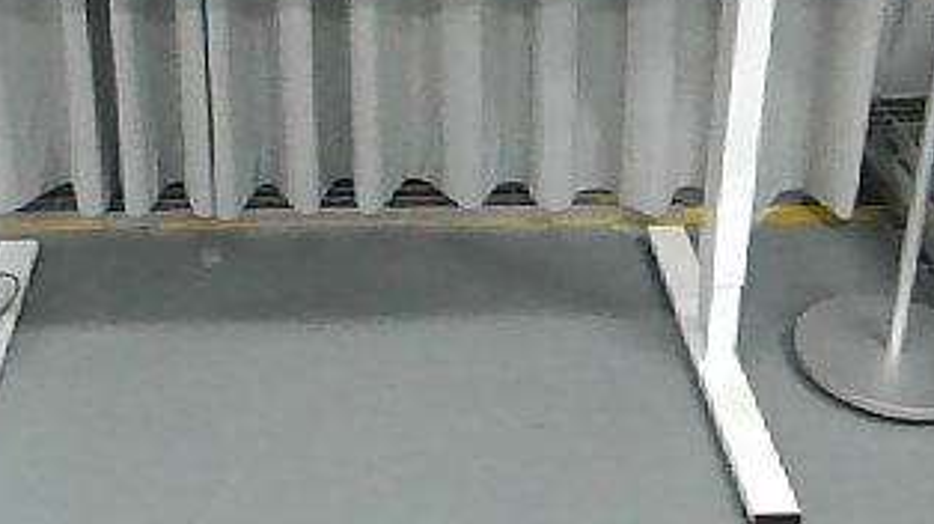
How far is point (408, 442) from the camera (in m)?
1.949
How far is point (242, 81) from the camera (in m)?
2.370
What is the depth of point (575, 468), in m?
1.961
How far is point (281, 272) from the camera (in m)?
2.389
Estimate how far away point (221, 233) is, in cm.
243.7
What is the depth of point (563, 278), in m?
2.370
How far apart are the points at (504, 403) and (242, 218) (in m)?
0.561
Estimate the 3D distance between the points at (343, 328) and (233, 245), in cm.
30.4
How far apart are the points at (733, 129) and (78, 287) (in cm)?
108.1
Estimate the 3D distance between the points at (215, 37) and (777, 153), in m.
0.952
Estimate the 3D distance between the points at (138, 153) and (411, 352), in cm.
56.6
